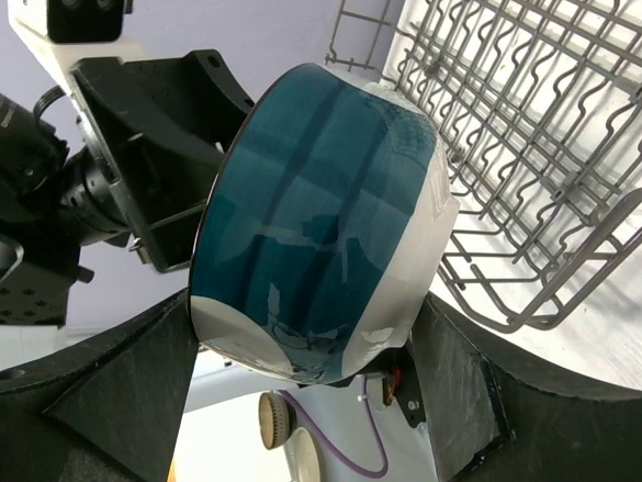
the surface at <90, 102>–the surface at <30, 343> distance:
9.1 inches
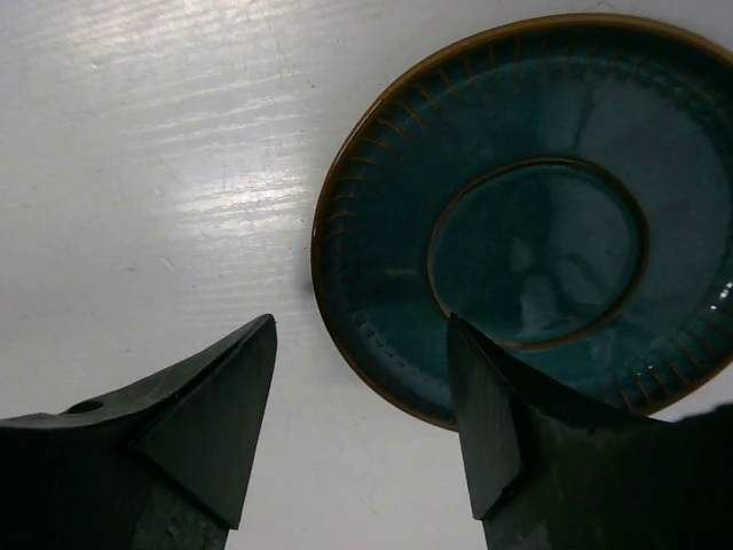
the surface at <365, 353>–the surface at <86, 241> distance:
4.3 inches
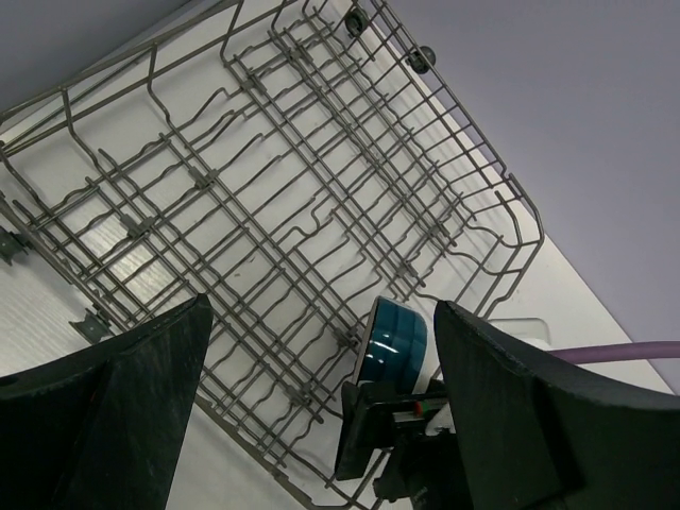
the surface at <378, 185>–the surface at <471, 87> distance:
7.8 inches
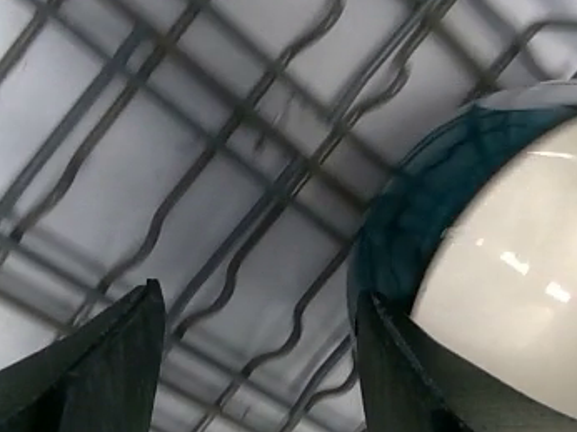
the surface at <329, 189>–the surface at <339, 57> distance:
1.6 inches
